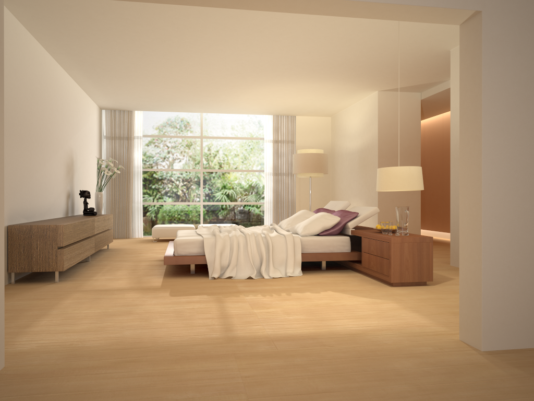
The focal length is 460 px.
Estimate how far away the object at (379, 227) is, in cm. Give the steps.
Edge pixels: (375, 227), (396, 227)
Actual size: about 25.9 cm
Size in the image = 396 - 375 = 21 px
Distance from the camera = focal length * actual size / size in the image = 460 * 25.9 / 21 = 567.3 cm
